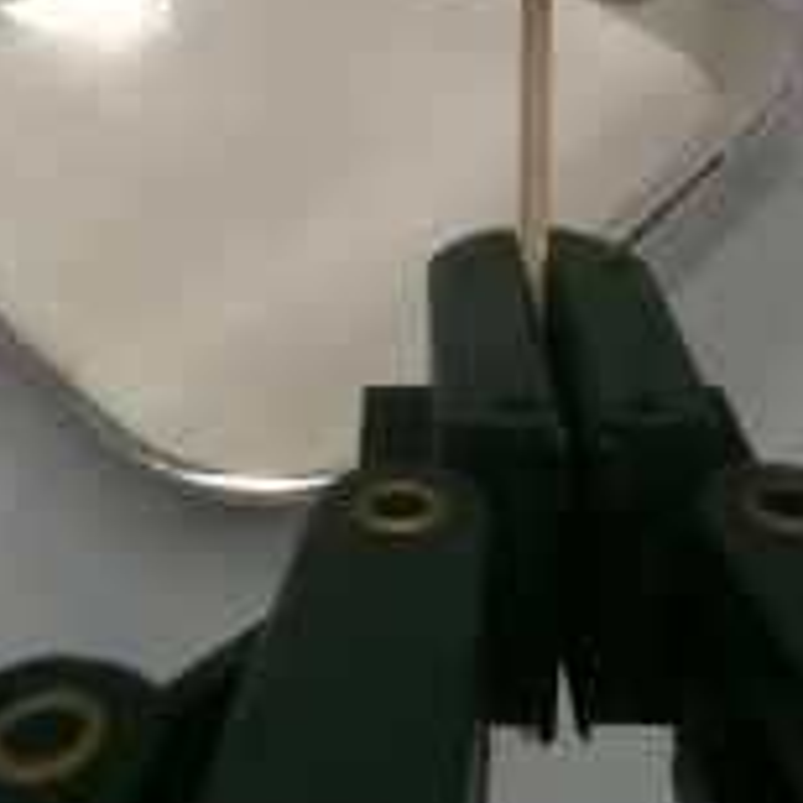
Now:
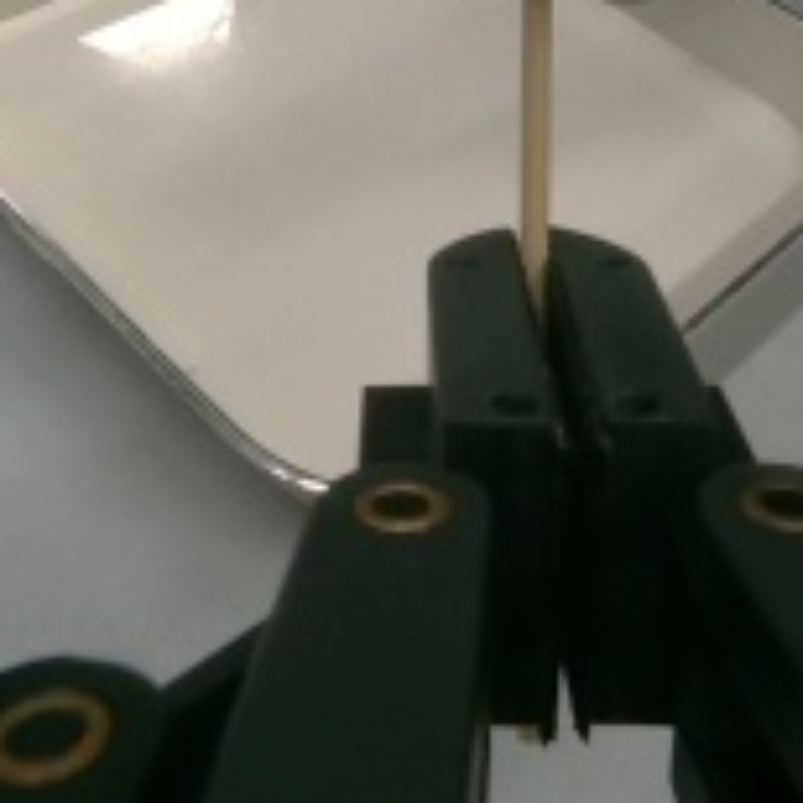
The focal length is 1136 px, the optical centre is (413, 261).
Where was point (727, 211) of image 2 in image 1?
[632, 161]
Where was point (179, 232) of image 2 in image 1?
[63, 221]
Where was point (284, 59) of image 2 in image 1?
[170, 34]
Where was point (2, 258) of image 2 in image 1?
out of view
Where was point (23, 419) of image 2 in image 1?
out of view
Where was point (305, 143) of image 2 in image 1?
[193, 120]
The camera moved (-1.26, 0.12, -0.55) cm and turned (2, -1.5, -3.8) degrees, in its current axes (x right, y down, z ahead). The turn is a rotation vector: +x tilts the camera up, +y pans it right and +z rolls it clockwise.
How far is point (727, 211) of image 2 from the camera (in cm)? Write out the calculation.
Same point in image 1: (632, 161)
Lens distortion: small
Corrected for the turn = (632, 161) rotated by (-2, 1.5, 3.8) degrees = (667, 216)
Disparity in x = 667 - 727 = -60 px
Pixels from centre = 667 - 413 = 254 px
Depth = (focal length × move right - pixels from centre × move ahead) / disparity = (1136 × (-1.26) - 254 × (-0.55)) / (-60) = (-1431.36 - (-139.7)) / (-60) = -1291.66 / (-60) = 21.5 cm
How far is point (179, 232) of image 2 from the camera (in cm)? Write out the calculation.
Same point in image 1: (63, 221)
Lens distortion: small
Corrected for the turn = (63, 221) rotated by (-2, 1.5, 3.8) degrees = (98, 239)
Disparity in x = 98 - 179 = -81 px
Pixels from centre = 98 - 413 = -315 px
Depth = (focal length × move right - pixels from centre × move ahead) / disparity = (1136 × (-1.26) - (-315) × (-0.55)) / (-81) = (-1431.36 - 173.25) / (-81) = -1604.61 / (-81) = 19.8 cm
